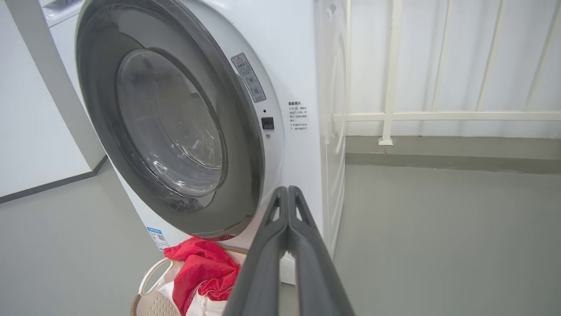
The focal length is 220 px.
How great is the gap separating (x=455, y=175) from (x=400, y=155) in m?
0.267

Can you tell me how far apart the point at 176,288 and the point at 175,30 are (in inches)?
20.86

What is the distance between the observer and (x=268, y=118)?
1.324 ft

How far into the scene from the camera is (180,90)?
46.4 centimetres

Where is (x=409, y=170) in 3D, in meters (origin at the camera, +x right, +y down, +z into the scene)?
(0.692, -0.031, 1.141)

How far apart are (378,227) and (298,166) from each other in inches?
21.68

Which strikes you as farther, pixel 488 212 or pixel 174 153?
pixel 488 212

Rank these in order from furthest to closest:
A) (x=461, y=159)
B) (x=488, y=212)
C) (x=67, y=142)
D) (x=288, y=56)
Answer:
(x=67, y=142)
(x=461, y=159)
(x=488, y=212)
(x=288, y=56)

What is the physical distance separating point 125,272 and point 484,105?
1.764 metres

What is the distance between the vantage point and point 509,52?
2.995 feet

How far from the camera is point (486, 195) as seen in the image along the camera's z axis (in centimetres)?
86.8

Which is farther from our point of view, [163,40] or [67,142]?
[67,142]

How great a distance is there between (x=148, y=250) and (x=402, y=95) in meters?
1.429

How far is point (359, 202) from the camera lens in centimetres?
94.4

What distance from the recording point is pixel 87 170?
1635 millimetres

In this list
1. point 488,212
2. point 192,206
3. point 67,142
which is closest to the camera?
point 192,206

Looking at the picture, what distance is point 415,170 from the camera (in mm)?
1124

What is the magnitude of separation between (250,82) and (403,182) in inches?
37.31

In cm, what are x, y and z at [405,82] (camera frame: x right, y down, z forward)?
(66.0, -49.1, 111.4)

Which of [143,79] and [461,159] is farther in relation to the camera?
[461,159]

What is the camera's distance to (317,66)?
32.3cm

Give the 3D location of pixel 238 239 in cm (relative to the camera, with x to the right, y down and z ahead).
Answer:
(-11.3, 17.1, 57.8)

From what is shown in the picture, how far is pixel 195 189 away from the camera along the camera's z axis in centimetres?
55.0
